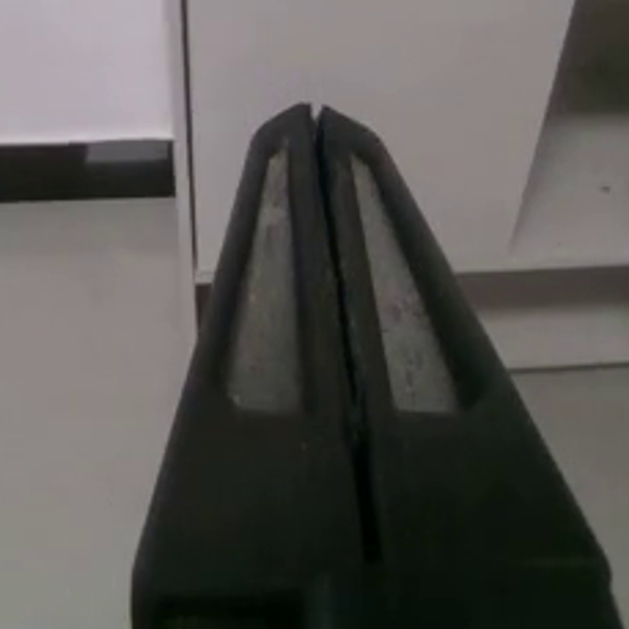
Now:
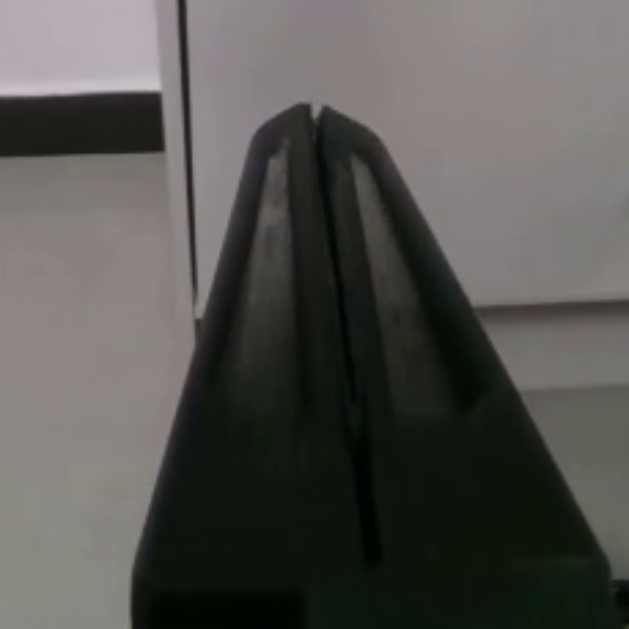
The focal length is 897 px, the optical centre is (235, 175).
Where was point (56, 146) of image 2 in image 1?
[77, 186]
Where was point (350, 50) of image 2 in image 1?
[306, 30]
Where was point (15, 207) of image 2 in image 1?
[43, 234]
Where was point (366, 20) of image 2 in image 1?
[316, 6]
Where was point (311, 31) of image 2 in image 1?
[278, 15]
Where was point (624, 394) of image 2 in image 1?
[563, 369]
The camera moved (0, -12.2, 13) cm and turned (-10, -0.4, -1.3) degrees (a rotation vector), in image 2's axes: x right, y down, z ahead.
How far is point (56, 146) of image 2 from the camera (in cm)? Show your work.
Match in image 1: (77, 186)
Lens distortion: small
Without the rotation = (77, 186) rotated by (10, 0.4, 1.3) degrees = (83, 25)
Disparity in y = 25 - 146 = -121 px
Pixels from centre = 25 - 175 = -150 px
Depth = (focal length × move down - pixels from centre × move ahead) / disparity = (897 × (-12.2) - (-150) × 13) / (-121) = (-10943.4 - (-1950)) / (-121) = -8993.4 / (-121) = 74.3 cm
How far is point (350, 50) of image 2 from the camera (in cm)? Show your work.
Match in image 1: (306, 30)
Lens distortion: small
Without the rotation = (306, 30) rotated by (10, 0.4, 1.3) degrees = (321, -135)
Disparity in y = -135 - 50 = -185 px
Pixels from centre = -135 - 175 = -310 px
Depth = (focal length × move down - pixels from centre × move ahead) / disparity = (897 × (-12.2) - (-310) × 13) / (-185) = (-10943.4 - (-4030)) / (-185) = -6913.4 / (-185) = 37.4 cm
